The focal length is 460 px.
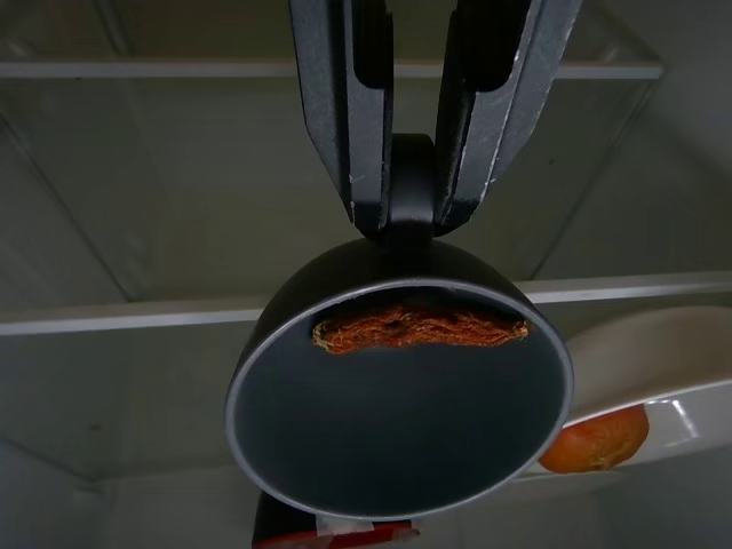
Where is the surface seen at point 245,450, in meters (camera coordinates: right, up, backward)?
(-0.034, -0.047, -0.127)

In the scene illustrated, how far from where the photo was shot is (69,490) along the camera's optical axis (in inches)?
16.43

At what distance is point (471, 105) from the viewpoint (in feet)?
0.222

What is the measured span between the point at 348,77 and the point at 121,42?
50.3 centimetres

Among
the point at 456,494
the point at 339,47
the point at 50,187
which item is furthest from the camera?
the point at 50,187

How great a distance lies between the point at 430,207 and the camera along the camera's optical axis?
0.299 ft

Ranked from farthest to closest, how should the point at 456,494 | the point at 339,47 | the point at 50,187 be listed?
the point at 50,187 → the point at 456,494 → the point at 339,47

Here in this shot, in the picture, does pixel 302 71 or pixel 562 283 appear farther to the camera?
pixel 562 283

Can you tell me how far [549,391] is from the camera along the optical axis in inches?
5.10

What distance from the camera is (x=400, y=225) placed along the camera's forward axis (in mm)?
93

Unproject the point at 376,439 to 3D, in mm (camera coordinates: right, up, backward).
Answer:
(4, -61, -176)

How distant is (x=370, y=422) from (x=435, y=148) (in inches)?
4.78

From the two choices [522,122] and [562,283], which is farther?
[562,283]

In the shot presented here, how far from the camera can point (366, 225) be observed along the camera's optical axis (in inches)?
3.63

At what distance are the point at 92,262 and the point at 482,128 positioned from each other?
0.431 m

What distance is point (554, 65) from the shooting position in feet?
0.212

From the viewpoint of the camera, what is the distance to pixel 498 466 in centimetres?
15.1

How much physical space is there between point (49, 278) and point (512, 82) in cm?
39.2

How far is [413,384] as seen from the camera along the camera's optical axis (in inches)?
7.13

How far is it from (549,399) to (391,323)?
5.4cm

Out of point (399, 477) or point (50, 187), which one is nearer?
point (399, 477)

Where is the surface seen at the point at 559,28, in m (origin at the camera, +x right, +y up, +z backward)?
(0.027, 0.035, -0.061)
